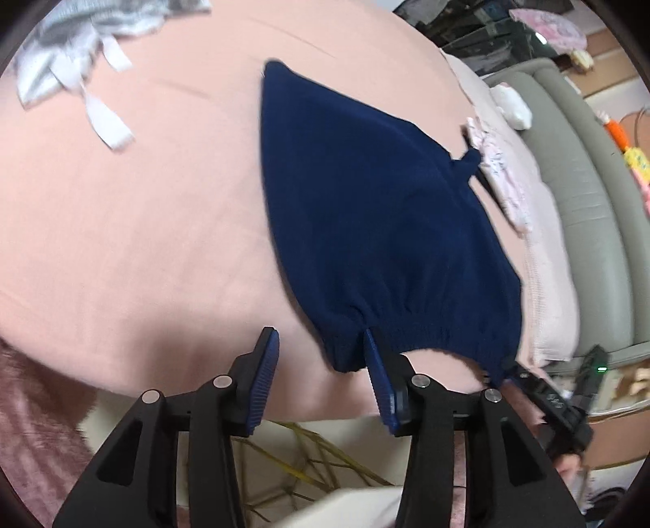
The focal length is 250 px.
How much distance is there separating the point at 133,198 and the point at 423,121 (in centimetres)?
36.9

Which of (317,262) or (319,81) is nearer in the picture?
(317,262)

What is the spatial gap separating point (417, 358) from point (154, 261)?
0.195m

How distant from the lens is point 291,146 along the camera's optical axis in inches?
6.28

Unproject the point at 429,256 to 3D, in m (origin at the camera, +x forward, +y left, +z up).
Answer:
(0.195, -0.092, 0.010)

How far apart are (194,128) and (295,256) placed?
110 mm

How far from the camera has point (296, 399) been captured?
12.8cm

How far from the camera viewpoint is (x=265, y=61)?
0.177 metres

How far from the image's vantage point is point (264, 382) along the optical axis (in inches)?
3.38

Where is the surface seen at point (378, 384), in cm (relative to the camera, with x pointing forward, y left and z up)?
(8.6, -2.2, -4.4)

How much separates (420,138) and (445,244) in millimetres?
122

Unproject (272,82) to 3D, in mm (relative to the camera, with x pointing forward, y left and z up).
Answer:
(161, 39, 154)

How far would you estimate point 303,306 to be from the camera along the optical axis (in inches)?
5.46

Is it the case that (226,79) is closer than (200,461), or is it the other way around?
(200,461)

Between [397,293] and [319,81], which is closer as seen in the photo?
[397,293]

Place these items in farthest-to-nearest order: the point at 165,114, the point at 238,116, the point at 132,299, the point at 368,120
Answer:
the point at 368,120 → the point at 238,116 → the point at 165,114 → the point at 132,299

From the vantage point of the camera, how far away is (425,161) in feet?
0.696

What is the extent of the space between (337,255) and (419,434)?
0.386 feet

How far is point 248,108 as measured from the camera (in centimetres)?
15.4

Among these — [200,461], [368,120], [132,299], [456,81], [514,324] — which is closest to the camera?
[200,461]

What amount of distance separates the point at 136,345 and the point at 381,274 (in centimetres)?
15.6

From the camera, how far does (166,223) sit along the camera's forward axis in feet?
0.370

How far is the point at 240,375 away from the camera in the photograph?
0.262 feet
